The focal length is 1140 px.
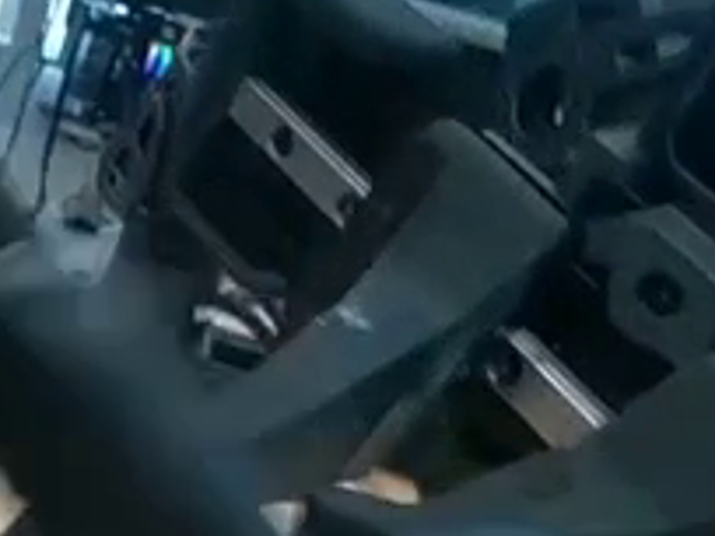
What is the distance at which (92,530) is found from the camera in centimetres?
8.7

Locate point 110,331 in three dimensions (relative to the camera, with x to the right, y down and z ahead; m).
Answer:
(-0.020, 0.005, 0.089)

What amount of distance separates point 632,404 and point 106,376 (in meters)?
0.10

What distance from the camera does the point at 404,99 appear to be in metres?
0.22

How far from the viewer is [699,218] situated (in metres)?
0.19

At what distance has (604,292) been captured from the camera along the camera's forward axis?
0.609 ft

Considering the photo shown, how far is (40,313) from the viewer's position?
0.09 meters

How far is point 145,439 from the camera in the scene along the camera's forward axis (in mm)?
87

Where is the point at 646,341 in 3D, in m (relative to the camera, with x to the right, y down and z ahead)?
(0.041, 0.011, 0.179)

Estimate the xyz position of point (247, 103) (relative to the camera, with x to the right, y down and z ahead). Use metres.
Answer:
(-0.022, -0.032, 0.226)

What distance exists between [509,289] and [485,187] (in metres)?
0.02

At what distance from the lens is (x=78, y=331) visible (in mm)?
87

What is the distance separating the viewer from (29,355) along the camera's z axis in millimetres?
85

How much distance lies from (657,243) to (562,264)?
0.045 feet

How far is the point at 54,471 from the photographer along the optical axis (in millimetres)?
86
